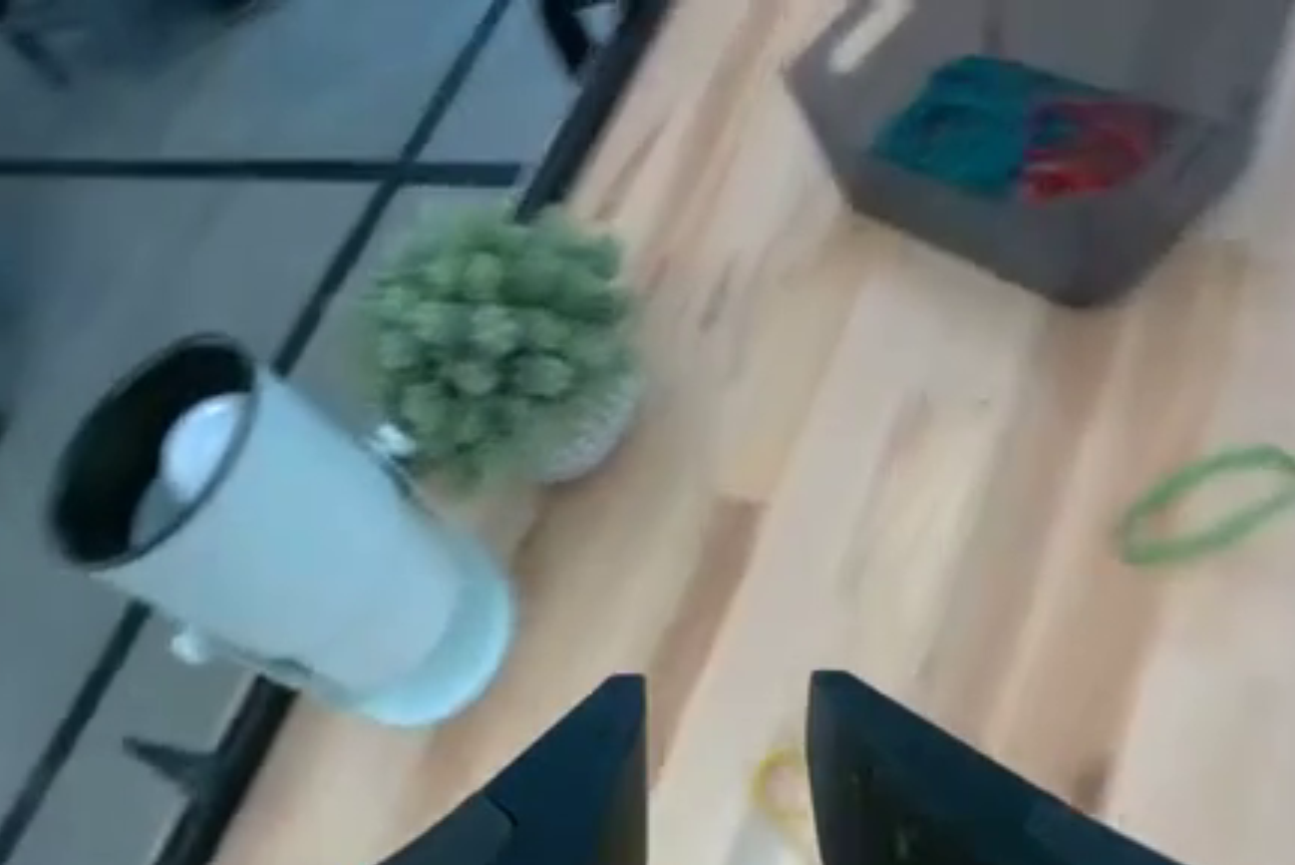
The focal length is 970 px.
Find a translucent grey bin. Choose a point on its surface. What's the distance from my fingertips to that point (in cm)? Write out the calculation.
Where the fingertips would meet: at (736, 719), depth ≈ 11.0 cm
Translucent grey bin: at (1173, 55), depth ≈ 47.2 cm
Forward = object depth - fingertip depth = 47.2 - 11.0 = 36.2 cm
Right of the fingertips ≈ 24.9 cm
Down from the fingertips ≈ -26.2 cm
Straight-line distance = √(forward² + right² + down²) = √(36.2² + 24.9² + (-26.2)²) = 51.2 cm
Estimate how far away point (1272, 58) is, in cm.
40.1
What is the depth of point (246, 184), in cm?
249.7
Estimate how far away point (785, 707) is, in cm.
42.5
